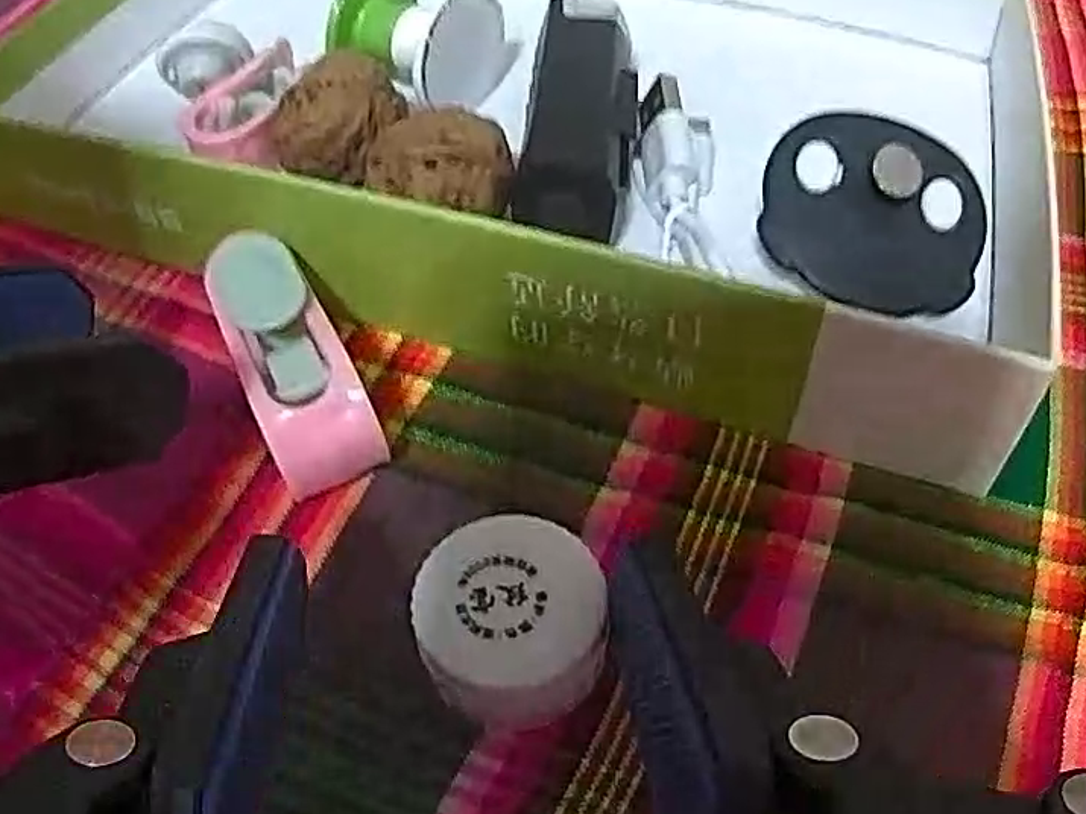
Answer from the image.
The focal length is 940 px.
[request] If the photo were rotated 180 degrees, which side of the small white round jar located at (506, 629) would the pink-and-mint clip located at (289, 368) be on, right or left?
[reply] Right.
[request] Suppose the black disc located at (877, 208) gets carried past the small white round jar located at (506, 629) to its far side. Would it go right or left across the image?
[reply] Left.
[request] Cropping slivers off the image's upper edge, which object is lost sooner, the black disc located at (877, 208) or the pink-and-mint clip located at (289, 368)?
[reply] The black disc.
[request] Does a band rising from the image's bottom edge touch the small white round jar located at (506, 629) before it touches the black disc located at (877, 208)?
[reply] Yes.
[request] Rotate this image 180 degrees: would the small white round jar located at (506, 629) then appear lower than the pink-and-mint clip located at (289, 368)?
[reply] No.
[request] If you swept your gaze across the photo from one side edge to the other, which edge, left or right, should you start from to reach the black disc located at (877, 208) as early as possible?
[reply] Right.
